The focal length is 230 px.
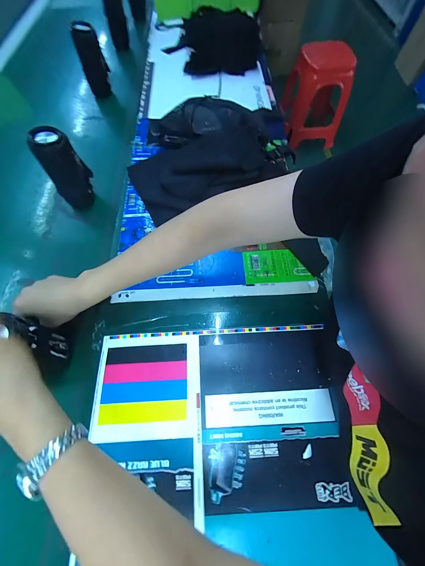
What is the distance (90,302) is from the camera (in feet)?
1.08

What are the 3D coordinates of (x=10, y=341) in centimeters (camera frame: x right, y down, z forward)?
(-20.0, 5.8, 22.6)

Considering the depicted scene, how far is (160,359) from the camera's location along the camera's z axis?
358 millimetres

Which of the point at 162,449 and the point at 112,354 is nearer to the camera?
the point at 162,449

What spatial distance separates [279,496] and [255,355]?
6.78 inches

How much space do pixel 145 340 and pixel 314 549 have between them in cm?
33.3

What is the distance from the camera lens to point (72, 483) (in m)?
0.19

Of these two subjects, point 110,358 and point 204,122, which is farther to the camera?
point 204,122

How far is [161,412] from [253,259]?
294 mm

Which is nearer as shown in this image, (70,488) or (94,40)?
(70,488)

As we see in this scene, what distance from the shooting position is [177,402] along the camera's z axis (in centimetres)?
33.4

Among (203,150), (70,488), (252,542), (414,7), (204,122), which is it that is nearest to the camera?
(70,488)

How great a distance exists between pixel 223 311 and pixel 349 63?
1517mm

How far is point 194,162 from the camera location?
46.1cm

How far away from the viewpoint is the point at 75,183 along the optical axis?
44.9 centimetres

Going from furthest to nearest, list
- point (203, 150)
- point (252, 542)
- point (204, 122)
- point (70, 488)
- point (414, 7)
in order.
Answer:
point (414, 7) > point (204, 122) > point (203, 150) > point (252, 542) > point (70, 488)

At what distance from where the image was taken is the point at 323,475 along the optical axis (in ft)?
0.97

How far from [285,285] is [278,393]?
177 millimetres

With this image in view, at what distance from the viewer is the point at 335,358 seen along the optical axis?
35.0cm

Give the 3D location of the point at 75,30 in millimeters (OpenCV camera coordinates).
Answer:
(-315, -581, 525)

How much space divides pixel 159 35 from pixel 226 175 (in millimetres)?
728

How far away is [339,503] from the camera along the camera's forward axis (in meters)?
0.28

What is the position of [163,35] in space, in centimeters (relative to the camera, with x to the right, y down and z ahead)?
(-16.7, -85.2, 78.5)
